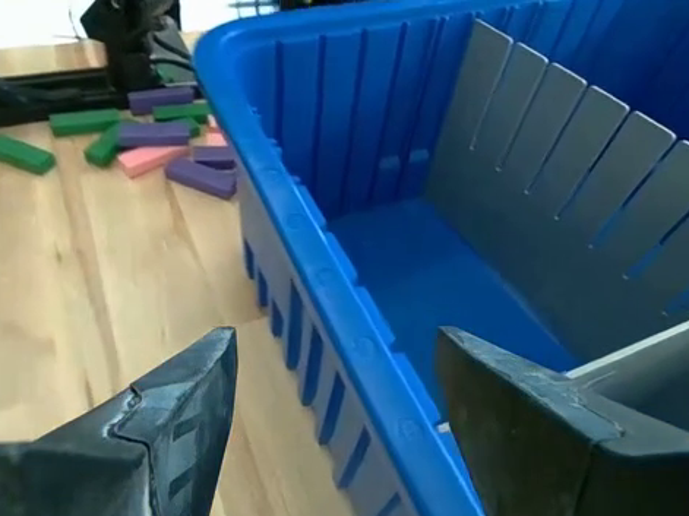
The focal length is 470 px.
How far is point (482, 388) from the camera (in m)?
0.083
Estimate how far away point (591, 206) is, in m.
0.328
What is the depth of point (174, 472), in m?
0.067
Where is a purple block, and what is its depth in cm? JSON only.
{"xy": [147, 100], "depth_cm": 55.4}
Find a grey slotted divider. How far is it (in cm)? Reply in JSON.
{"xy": [566, 181], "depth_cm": 34.0}
